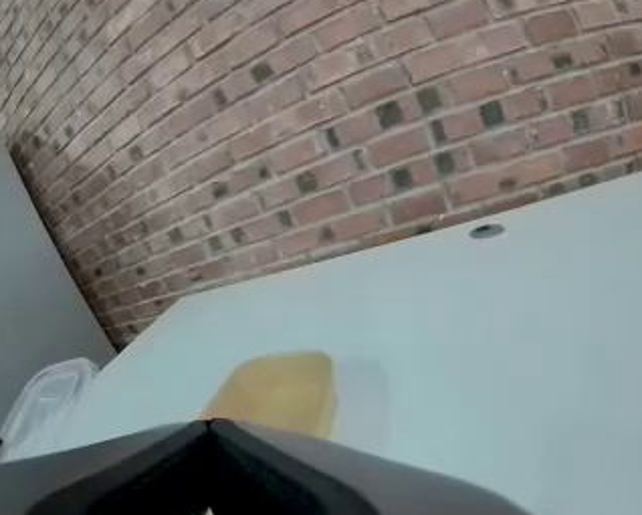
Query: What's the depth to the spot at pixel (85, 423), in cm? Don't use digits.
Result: Thirty-four centimetres
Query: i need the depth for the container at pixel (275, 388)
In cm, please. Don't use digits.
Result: Thirty-two centimetres
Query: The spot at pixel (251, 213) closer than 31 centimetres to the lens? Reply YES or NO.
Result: NO
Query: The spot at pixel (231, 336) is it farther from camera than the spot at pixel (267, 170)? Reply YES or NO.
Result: NO
